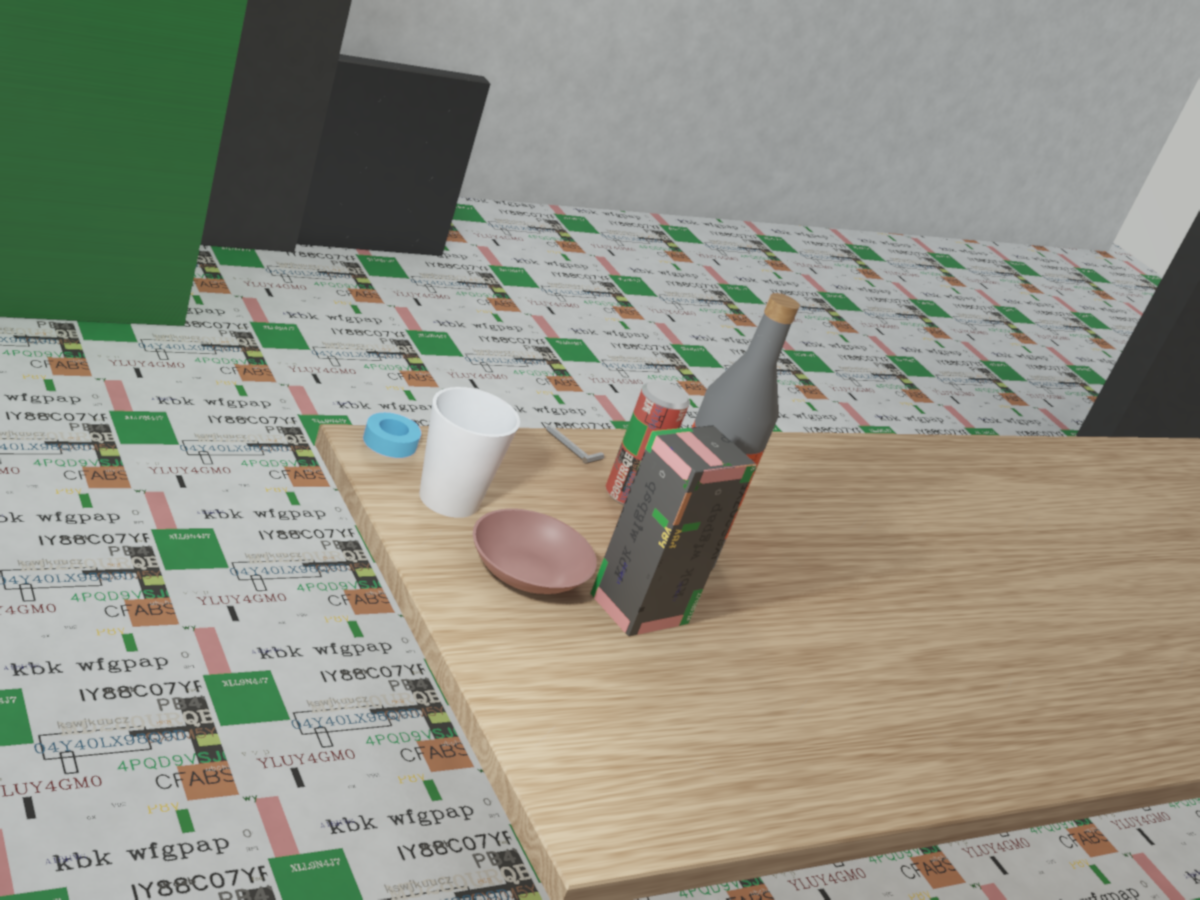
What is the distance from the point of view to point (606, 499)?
5.240ft

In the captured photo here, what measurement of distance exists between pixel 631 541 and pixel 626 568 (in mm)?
28

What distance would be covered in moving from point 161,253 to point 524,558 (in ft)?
6.80

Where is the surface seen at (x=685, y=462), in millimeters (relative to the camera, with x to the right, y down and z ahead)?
(76, 11, 1316)

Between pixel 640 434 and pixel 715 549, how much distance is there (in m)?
0.20

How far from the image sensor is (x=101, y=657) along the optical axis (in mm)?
2407

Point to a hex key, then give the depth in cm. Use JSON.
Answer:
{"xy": [573, 447], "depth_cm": 165.7}

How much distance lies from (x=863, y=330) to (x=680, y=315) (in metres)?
0.68

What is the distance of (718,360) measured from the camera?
4.12 m

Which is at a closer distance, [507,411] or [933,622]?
[507,411]

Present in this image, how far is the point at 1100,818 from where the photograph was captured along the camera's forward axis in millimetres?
2872

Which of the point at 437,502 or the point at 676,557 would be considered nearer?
the point at 676,557

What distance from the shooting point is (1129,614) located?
5.714 ft

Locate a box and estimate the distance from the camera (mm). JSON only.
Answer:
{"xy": [671, 528], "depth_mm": 1337}

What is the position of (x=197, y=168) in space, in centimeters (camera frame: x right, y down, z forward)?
(-85.8, -60.0, 316.9)

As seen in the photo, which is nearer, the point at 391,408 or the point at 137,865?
the point at 137,865

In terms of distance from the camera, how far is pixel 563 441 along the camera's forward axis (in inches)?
65.54

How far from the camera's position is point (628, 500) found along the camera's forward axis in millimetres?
1381

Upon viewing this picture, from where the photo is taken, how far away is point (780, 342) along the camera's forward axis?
1.42m
